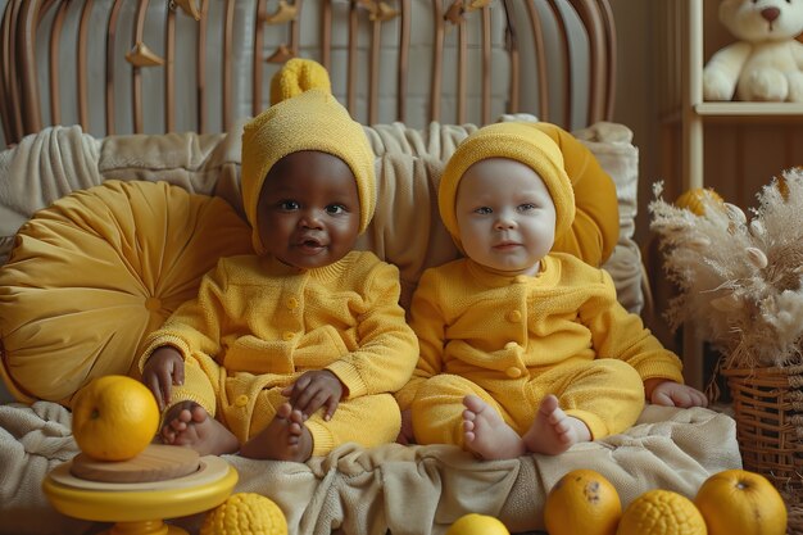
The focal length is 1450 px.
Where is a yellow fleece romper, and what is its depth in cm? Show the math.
Location: (527, 348)
Edges: (420, 343), (679, 361)
Apparent span = √((679 - 420)² + (361 - 343)²) = 260 px
Actual span ≈ 30.7 cm
Depth = focal length × actual span / apparent span = 1450 × 30.7 / 260 = 171.2 cm
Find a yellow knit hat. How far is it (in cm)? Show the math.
Location: (303, 132)
Edges: (264, 250), (298, 58)
Apparent span = √((298 - 264)² + (250 - 58)²) = 195 px
Actual span ≈ 23.2 cm
Depth = focal length × actual span / apparent span = 1450 × 23.2 / 195 = 172.5 cm
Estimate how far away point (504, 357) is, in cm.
168.8
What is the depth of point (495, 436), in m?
1.489
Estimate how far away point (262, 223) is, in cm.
170.6
